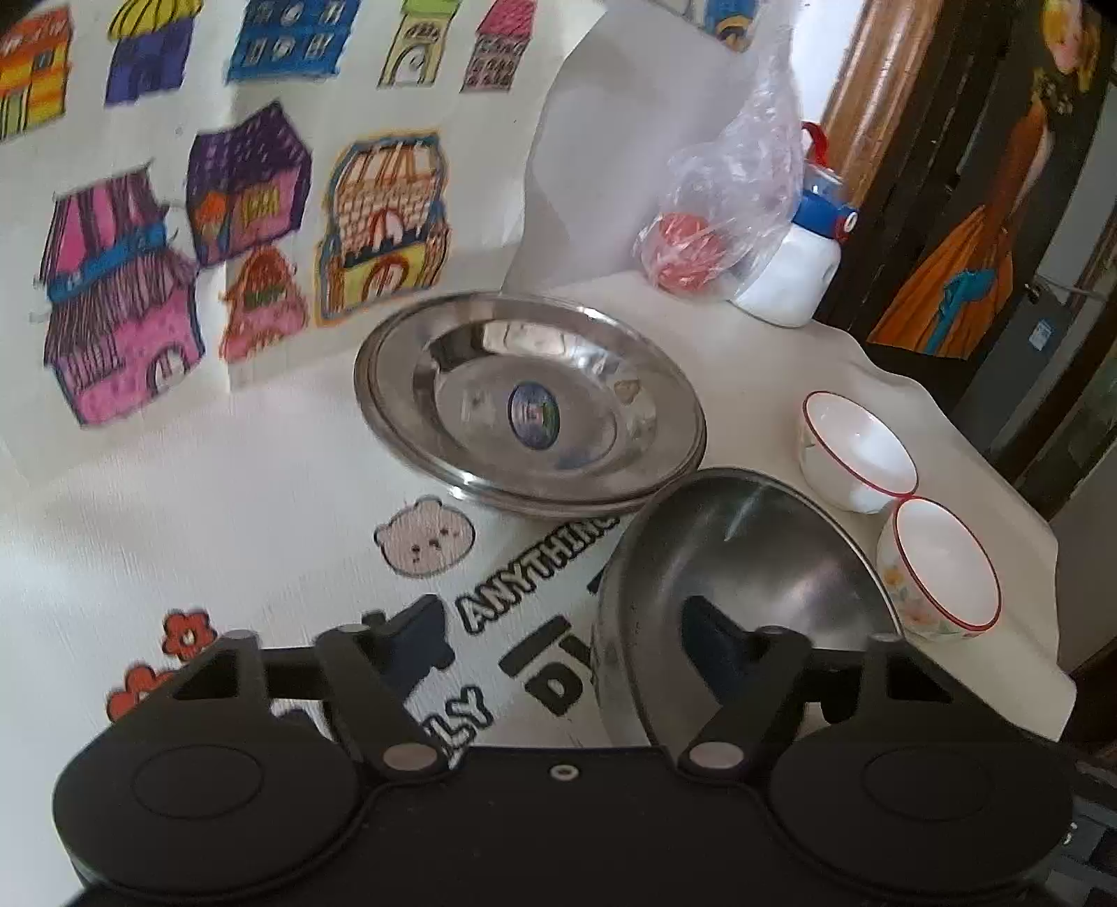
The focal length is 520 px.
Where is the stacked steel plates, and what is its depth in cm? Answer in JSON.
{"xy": [531, 405], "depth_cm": 26.1}
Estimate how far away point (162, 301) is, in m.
0.167
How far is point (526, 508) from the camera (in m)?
0.185
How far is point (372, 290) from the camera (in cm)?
25.6
